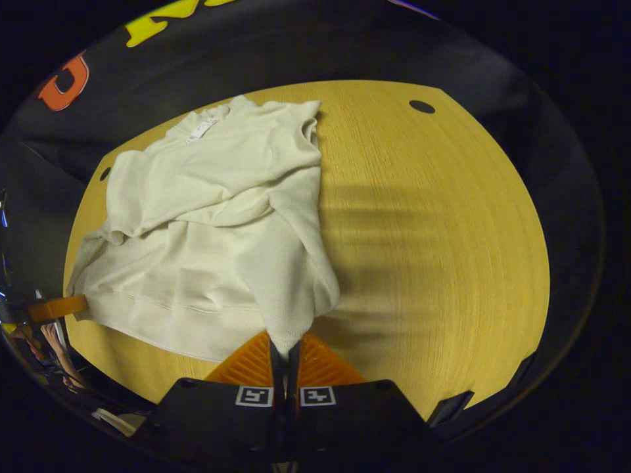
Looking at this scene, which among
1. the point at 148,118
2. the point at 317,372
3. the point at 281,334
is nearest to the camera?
the point at 317,372

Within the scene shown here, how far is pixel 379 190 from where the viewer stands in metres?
0.24

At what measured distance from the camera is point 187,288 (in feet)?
0.64

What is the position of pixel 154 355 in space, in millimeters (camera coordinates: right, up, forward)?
(-218, -192, 181)

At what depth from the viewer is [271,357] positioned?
10.0cm

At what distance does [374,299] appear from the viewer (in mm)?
198

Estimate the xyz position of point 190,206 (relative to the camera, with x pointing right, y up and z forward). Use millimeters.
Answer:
(-154, 44, 225)

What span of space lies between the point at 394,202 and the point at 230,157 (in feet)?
0.74

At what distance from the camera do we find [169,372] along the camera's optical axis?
0.17m

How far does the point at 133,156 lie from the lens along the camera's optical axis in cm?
26.4

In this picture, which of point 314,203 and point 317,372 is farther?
point 314,203

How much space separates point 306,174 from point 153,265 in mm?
239

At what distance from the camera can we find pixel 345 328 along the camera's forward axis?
0.19 meters

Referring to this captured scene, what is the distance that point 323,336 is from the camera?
0.19 m

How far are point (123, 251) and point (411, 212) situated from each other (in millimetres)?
424

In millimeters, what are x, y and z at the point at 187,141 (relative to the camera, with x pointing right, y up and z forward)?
(-238, 213, 311)

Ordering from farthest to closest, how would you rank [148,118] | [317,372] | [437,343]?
[148,118] → [437,343] → [317,372]

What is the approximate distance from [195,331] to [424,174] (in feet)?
1.16

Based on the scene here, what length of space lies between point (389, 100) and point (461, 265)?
36.5cm

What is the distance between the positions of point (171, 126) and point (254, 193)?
41.3 cm

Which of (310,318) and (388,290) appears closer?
(310,318)

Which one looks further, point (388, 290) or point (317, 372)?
point (388, 290)

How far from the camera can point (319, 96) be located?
338mm
